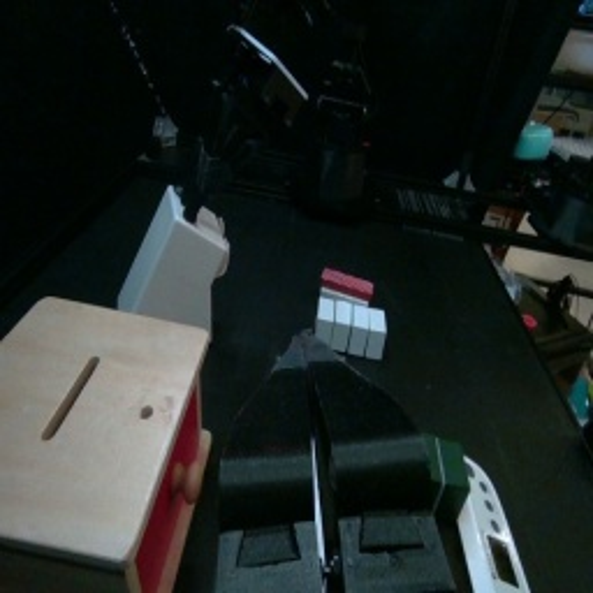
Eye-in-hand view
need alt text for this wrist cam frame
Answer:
A black two-finger gripper points at a small group of white and red blocks on a dark table, with a wooden box to the left.
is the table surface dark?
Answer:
Yes, the tabletop is black or close to it.
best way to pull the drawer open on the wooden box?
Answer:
Grip the round knob and pull straight out.
In this picture, how far from the camera is the slotted box near x=93, y=418? Roughly is fine.
Answer:
0.26 meters from the camera.
